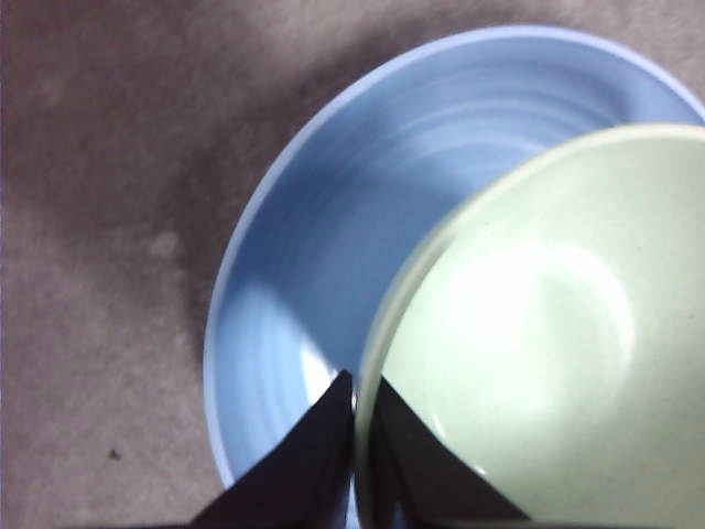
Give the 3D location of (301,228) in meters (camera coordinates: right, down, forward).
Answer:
(-0.019, -0.011, 0.156)

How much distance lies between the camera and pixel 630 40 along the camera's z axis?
18.6 cm

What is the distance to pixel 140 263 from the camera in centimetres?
15.8

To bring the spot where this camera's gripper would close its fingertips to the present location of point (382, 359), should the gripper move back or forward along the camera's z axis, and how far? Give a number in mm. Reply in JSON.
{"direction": "back", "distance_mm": 27}

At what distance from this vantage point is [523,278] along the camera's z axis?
0.473 feet

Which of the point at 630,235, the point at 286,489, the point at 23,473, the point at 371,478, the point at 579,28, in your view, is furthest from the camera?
the point at 579,28

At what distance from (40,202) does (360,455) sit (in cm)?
12.2

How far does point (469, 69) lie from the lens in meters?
0.155

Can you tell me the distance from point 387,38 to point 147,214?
0.315 feet

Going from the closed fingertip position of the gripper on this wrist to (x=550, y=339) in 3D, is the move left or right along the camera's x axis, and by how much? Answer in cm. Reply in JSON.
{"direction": "right", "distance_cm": 5.5}

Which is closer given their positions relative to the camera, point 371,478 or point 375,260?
point 371,478

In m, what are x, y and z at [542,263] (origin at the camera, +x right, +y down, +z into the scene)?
(0.052, 0.000, 0.144)

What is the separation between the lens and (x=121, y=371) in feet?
0.528

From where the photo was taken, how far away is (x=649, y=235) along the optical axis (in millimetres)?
137

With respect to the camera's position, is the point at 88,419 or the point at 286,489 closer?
the point at 286,489

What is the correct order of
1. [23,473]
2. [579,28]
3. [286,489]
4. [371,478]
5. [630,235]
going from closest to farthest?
[286,489]
[371,478]
[630,235]
[23,473]
[579,28]

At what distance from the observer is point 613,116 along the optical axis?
0.559ft

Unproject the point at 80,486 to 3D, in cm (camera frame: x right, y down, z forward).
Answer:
(-9.1, 7.2, 16.3)

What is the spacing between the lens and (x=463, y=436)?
14.2 cm

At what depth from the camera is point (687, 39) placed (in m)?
0.191

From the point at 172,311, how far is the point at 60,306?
3.2 centimetres

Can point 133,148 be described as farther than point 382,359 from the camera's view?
Yes

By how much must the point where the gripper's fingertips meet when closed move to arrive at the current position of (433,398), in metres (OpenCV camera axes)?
(0.019, 0.008, 0.017)

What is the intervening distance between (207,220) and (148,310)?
0.112 feet

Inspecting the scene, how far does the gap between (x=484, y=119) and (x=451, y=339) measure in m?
0.076

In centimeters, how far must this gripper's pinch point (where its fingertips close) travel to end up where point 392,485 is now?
4.4
